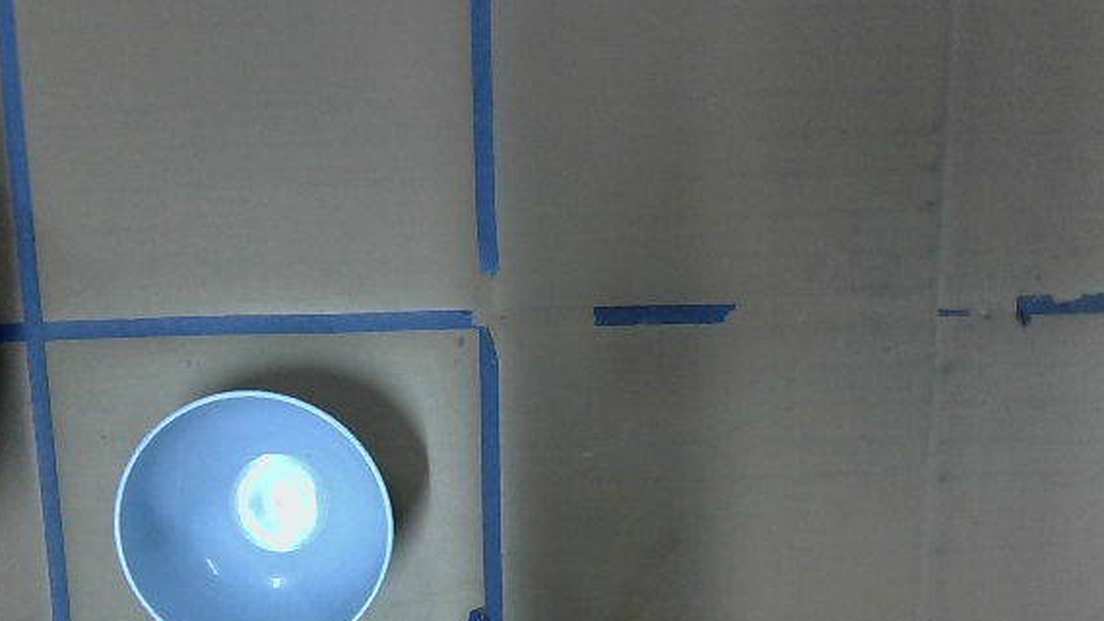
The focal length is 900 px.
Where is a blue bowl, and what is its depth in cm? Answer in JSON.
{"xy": [255, 522], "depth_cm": 48.4}
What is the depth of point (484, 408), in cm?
47.8
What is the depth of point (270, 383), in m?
0.478
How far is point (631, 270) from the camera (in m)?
0.466
